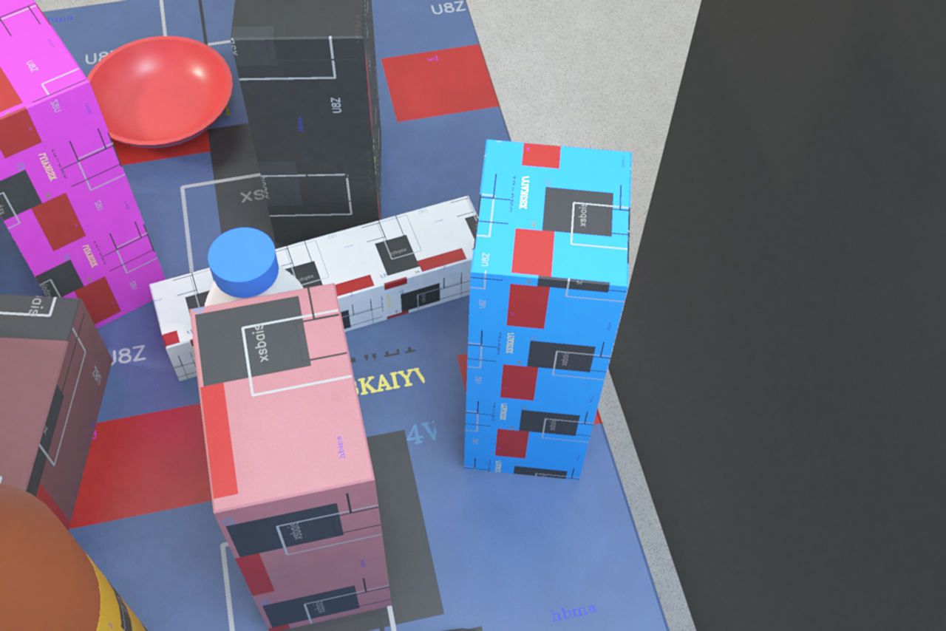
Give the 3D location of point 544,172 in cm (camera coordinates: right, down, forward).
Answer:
(3.0, -6.0, 46.1)

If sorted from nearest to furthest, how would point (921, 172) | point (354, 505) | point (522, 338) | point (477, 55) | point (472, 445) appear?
point (354, 505), point (522, 338), point (472, 445), point (921, 172), point (477, 55)

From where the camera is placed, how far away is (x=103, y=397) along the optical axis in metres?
0.614

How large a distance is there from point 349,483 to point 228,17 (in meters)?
0.467

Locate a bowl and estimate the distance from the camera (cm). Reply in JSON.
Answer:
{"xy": [160, 90], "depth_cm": 73.2}

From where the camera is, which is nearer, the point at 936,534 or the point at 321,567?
the point at 321,567

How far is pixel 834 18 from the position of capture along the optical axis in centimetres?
71.6

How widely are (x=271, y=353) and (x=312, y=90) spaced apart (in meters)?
0.172

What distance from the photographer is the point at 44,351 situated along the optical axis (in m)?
0.553

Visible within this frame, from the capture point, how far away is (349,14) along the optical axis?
540mm

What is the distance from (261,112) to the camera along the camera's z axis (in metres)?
0.574

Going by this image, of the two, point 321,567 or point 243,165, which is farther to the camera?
point 243,165

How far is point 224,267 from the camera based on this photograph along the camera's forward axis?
0.490 metres

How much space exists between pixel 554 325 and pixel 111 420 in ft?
0.917

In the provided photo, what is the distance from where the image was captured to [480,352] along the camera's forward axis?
48.7 centimetres

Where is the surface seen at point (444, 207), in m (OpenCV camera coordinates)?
(-0.017, -0.063, 0.642)

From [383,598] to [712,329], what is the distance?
58.7 centimetres

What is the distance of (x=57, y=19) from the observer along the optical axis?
2.529 ft
